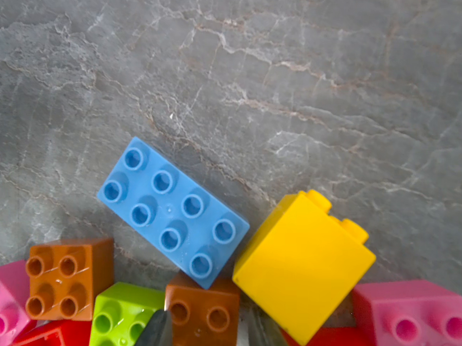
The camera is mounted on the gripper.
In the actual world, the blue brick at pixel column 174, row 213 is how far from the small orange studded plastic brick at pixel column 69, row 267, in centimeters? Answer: Roughly 5.4 centimeters.
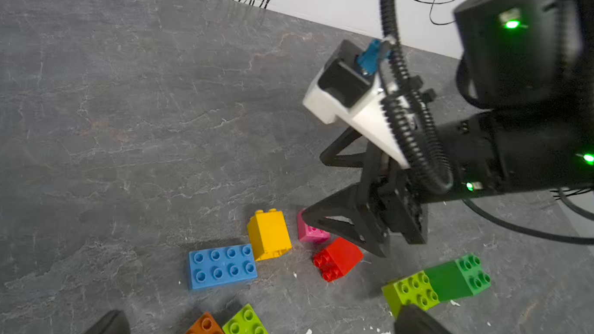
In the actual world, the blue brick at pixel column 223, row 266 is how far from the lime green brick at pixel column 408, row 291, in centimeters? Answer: Roughly 18.5 centimeters.
